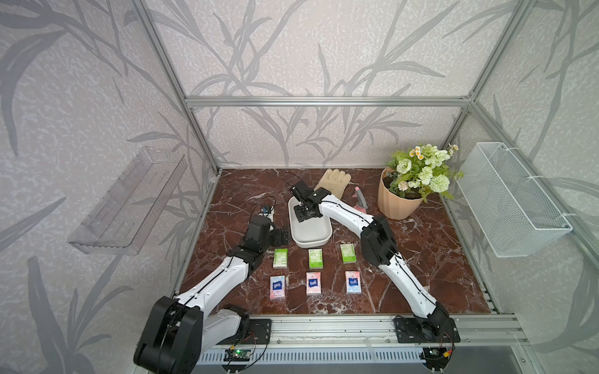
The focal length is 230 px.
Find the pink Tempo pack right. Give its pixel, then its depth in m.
(313, 278), 0.834 m
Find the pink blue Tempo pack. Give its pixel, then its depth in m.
(277, 283), 0.821 m
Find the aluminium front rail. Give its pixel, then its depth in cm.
(318, 332), 76.1 cm
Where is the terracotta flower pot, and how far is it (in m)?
(395, 206), 0.913 m
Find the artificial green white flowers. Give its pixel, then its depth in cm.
(404, 171), 86.0 cm
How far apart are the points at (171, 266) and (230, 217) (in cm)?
28.4
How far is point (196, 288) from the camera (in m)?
0.478
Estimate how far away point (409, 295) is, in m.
0.655
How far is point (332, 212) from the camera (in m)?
0.711
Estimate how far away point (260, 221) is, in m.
0.679
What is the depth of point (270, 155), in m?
1.209
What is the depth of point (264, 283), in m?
0.853
